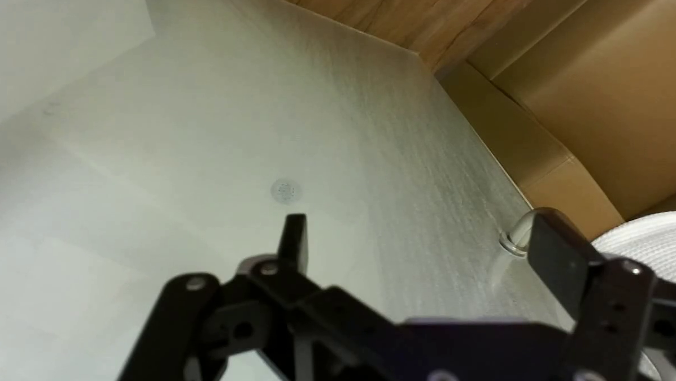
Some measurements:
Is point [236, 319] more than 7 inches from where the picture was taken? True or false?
False.
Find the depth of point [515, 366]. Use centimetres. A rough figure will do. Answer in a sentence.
From where the picture was taken, point [515, 366] is about 8 centimetres away.
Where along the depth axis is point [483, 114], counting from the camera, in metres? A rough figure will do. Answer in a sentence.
The camera is separated from point [483, 114] by 0.90 metres.
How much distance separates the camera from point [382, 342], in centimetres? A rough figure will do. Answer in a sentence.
Point [382, 342] appears at a camera distance of 8 centimetres.
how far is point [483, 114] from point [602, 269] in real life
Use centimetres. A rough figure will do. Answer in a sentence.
Point [602, 269] and point [483, 114] are 84 centimetres apart.
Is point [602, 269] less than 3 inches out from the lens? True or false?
False.
